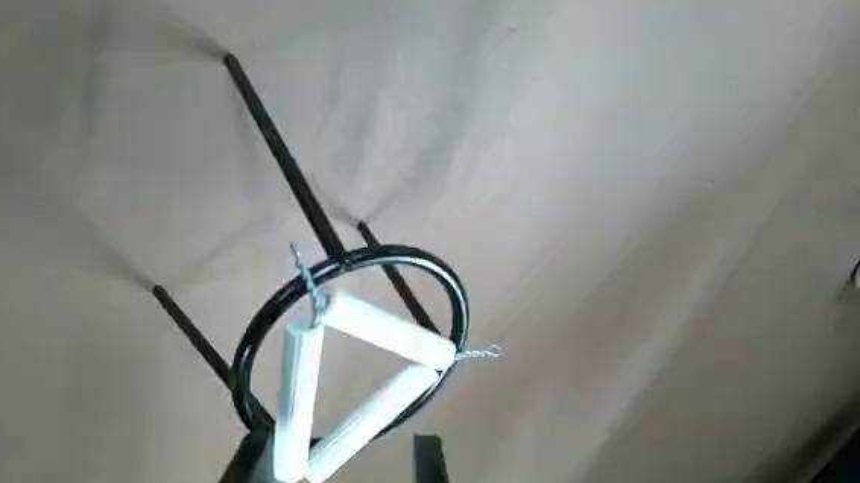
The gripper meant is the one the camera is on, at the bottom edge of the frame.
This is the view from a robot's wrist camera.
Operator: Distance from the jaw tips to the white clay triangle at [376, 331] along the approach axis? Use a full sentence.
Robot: In the pointing direction, the distance still to close between the jaws and the white clay triangle at [376, 331] is 2.0 cm.
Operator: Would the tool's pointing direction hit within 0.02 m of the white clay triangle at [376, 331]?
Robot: Nope
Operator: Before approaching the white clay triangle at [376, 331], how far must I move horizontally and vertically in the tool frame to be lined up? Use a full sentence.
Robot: The sideways and vertical offset from the gripper's axis to the white clay triangle at [376, 331] is 0.8 cm to the right and 3.2 cm up.
